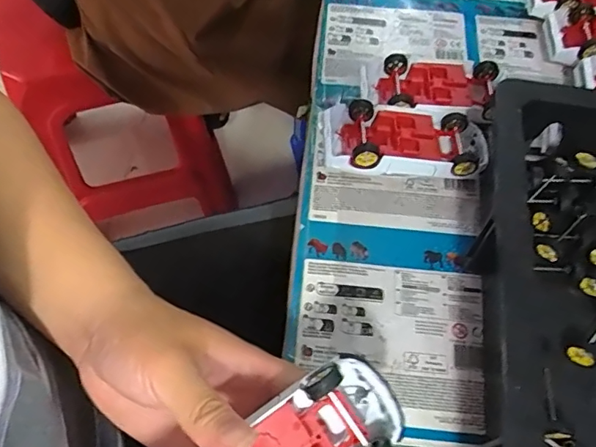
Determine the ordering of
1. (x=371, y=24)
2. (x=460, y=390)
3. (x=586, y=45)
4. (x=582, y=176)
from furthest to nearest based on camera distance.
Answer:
(x=371, y=24) > (x=586, y=45) > (x=582, y=176) > (x=460, y=390)

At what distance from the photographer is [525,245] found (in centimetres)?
38.0

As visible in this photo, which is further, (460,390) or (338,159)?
(338,159)

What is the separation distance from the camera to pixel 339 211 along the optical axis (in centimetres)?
39.2

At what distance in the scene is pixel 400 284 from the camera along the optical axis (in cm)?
36.6

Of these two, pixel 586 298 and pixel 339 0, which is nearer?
pixel 586 298

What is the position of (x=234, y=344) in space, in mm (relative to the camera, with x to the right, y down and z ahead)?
(-36, 68, 284)

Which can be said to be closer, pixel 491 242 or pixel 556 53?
pixel 491 242

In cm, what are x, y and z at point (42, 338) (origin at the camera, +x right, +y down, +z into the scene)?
(-15.9, 7.2, 31.5)

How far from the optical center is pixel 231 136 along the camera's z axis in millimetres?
1371

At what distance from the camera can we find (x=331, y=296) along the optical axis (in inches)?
14.15

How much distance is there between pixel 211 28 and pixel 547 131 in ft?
1.480

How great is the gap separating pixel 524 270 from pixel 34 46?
0.824 metres

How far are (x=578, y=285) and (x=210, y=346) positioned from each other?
0.257 meters

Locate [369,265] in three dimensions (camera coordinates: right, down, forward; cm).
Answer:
(5.2, 3.1, 37.0)

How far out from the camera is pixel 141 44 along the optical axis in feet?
2.422

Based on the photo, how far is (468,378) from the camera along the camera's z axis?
1.097 feet

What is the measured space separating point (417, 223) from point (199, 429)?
9.13 inches

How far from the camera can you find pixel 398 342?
1.131ft

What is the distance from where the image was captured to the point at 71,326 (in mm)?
291

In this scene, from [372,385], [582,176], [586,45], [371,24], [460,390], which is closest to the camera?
[372,385]

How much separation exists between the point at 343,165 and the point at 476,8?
0.260 m

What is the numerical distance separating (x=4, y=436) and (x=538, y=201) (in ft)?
1.198
